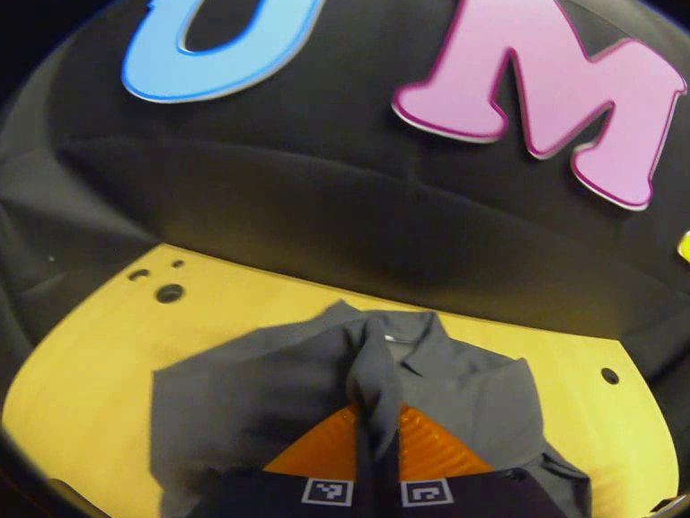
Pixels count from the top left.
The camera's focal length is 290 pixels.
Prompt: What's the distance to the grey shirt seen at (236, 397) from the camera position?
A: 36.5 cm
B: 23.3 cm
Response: B

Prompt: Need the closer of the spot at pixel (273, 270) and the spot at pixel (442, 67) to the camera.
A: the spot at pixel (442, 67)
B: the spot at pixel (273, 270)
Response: A

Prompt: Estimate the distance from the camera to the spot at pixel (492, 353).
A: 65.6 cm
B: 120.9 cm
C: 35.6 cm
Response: C

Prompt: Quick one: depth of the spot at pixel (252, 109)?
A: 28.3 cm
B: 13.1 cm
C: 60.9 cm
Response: A

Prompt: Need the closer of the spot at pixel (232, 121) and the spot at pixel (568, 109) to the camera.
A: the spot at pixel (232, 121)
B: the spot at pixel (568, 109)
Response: B

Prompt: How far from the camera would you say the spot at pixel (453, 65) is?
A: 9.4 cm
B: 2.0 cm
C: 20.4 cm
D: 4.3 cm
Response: C

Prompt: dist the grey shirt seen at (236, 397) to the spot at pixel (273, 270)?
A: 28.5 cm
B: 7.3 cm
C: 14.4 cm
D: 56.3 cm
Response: A

